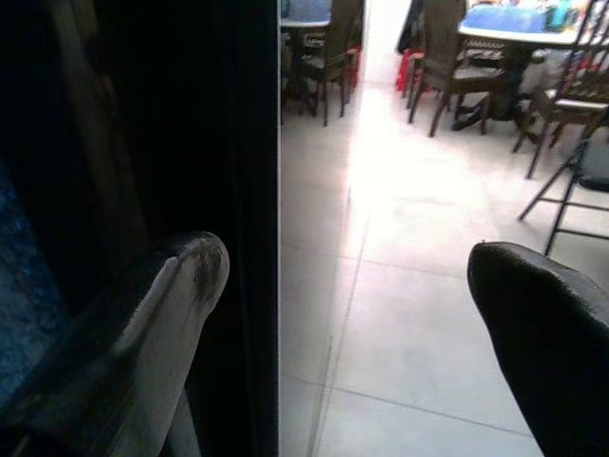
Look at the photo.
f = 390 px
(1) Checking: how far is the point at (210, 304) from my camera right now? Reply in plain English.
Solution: Approximately 3.8 inches.
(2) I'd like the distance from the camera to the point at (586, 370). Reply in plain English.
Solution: I'd say 2.5 inches.
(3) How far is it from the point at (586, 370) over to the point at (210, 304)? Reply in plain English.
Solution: I get 3.1 inches.
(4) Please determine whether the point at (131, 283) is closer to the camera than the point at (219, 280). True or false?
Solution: true
